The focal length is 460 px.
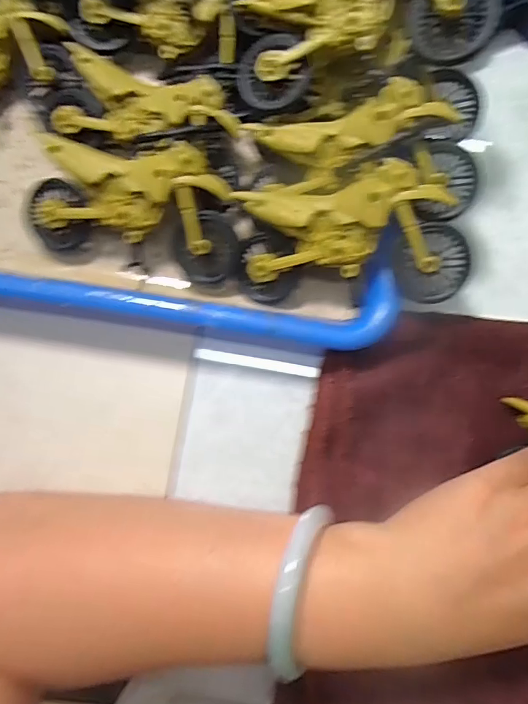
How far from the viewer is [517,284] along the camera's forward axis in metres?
0.259

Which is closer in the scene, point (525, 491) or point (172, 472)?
point (525, 491)

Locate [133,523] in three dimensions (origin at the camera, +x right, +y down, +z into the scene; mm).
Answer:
(-59, 78, 208)

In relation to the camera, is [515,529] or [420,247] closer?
[515,529]

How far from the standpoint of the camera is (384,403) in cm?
23.8

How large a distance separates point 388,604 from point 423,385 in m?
0.106

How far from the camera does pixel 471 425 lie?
240 mm

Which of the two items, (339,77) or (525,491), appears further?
(339,77)

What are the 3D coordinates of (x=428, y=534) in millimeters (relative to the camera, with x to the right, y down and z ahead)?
(68, 76, 190)

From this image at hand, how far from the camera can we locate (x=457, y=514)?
0.191 m

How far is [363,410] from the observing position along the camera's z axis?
0.779 ft

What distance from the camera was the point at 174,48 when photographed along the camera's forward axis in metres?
0.257

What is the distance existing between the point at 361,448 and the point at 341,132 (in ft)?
0.527

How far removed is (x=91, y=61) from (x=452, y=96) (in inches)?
7.57

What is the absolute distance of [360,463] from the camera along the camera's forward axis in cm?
23.8

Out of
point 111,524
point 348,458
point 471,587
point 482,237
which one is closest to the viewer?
point 471,587

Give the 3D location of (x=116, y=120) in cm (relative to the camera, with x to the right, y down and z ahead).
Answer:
(-8.1, -12.8, 25.4)

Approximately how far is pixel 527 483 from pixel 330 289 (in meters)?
0.135

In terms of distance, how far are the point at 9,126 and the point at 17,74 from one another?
2.9 centimetres

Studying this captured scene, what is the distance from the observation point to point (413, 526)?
196mm

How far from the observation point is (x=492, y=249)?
0.865ft

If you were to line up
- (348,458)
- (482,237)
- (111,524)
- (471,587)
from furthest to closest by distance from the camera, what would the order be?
(482,237) > (348,458) > (111,524) > (471,587)

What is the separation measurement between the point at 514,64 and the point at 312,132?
141 mm
